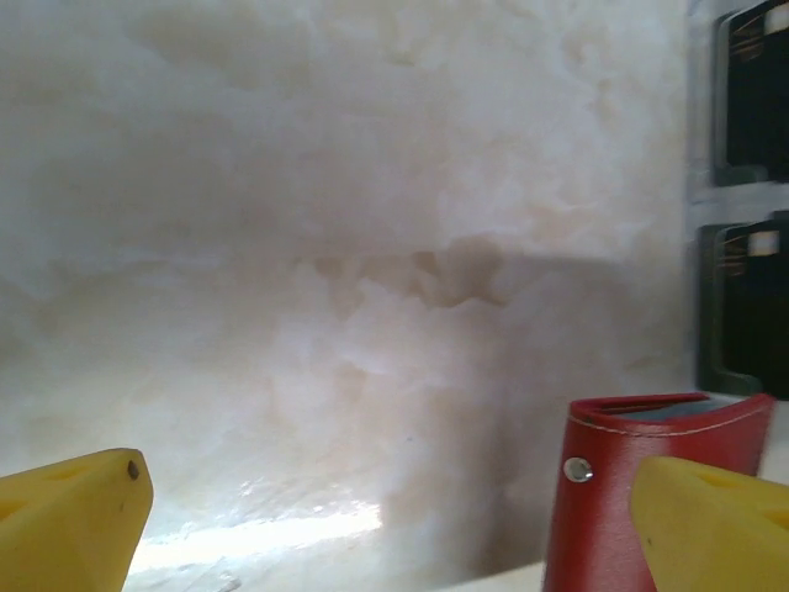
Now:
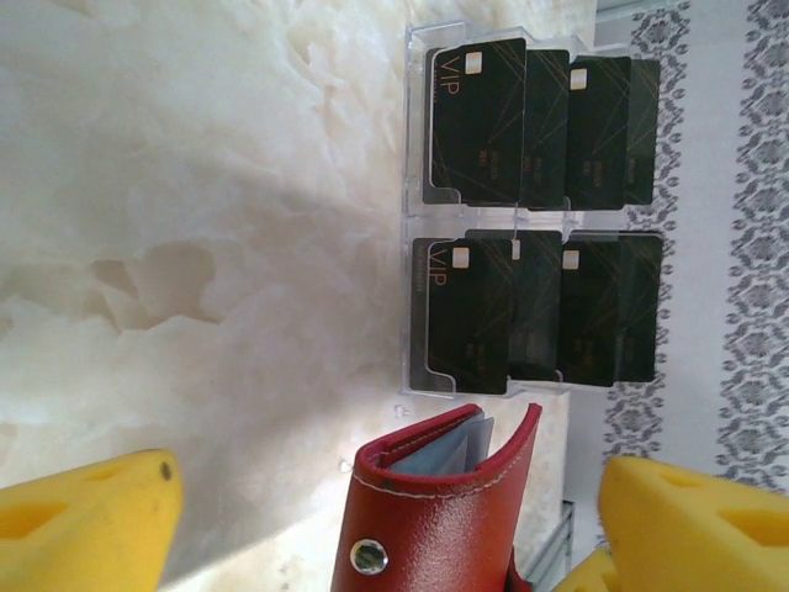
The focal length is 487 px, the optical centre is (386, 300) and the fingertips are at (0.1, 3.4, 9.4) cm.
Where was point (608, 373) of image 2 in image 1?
out of view
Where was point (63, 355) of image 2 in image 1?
[394, 324]
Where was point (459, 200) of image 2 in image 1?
[764, 177]
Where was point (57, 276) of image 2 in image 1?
[390, 265]
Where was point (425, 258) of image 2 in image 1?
[715, 246]
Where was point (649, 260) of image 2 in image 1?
out of view
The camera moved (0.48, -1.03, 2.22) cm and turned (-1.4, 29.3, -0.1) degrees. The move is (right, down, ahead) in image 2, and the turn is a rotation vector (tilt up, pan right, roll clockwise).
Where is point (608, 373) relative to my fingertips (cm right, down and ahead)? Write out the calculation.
Match in image 1: out of view, so can't triangulate
Depth by eye ~ 28.1 cm
Right of the camera = (x - centre x) * depth / focal length = (608 - 386) * 28.1 / 487 = 12.8 cm
Down from the camera = (y - centre y) * depth / focal length = (373 - 300) * 28.1 / 487 = 4.2 cm
From the fingertips = (right, down, depth) - fingertips = (12.8, 4.2, 28.1) - (0.1, 3.4, 9.4) = (12.7, 0.8, 18.7) cm
Between the fingers? no
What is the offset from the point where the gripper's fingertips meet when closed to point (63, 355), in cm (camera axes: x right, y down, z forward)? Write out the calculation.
Match in image 1: (394, 324)
Lens distortion: small
Without the rotation = (394, 324) rotated by (1.4, -29.3, 0.1) degrees = (123, 314)
Disparity in x = 123 - 63 = 60 px
Pixels from centre = 123 - 386 = -263 px
Depth = (focal length * move right - pixels from centre * move ahead) / disparity = (487 * 0.48 - (-263) * 2.22) / 60 = (233.76 - (-583.86)) / 60 = 817.62 / 60 = 13.6 cm
Right of the camera = (x - centre x) * depth / focal length = (63 - 386) * 13.6 / 487 = -9.0 cm
Down from the camera = (y - centre y) * depth / focal length = (355 - 300) * 13.6 / 487 = 1.5 cm
From the fingertips = (right, down, depth) - fingertips = (-9.0, 1.5, 13.6) - (0.1, 3.4, 9.4) = (-9.1, -1.9, 4.2) cm
Between the fingers? no
